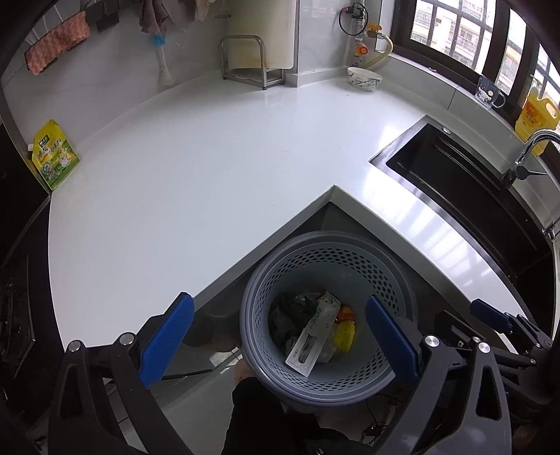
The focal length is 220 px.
**how about the white L-shaped counter near (196, 181), is it farther than 8 inches from the camera
Yes or no?**
Yes.

**So how far away from us is pixel (437, 255) in this picture?**
9.5 inches.

**distance camera the grey perforated trash basket near (314, 259)**
15.3 inches.

**Of pixel (167, 243) and the long white blister pack near (313, 331), which sits deeper in the scene?**
The long white blister pack near (313, 331).

**Tell me the distance from the viewpoint to the yellow lid near (344, 335).**
17.5 inches.

**between pixel (355, 149) and pixel (308, 291) which is further from camera**
Pixel (308, 291).

**Judge whether the metal rack near (263, 63) lies more than 10 inches away from the camera. Yes or no?**
Yes.

**Range to the bowl near (364, 78)?**
19.1 inches.

